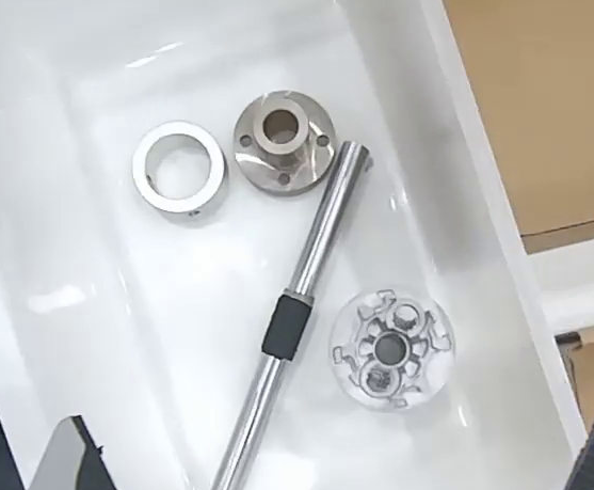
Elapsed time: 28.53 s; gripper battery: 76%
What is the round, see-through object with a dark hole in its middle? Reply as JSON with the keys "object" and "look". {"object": "clear disc-shaped part", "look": "transparent and round, with grey shapes around a central hole"}
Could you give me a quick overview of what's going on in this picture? A few mechanical parts are lying loose in a white bin, seen from above. There is a plain silver ring, a metal flange with small holes, a long rod with a black sleeve and a clear round piece. Something brown, like cardboard, shows outside the bin at the upper right.
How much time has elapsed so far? The elapsed time is 28.53 s.
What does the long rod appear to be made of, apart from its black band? Shiny metal, probably steel
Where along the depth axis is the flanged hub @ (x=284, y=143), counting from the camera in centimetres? 30cm
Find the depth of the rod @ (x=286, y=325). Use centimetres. 28cm
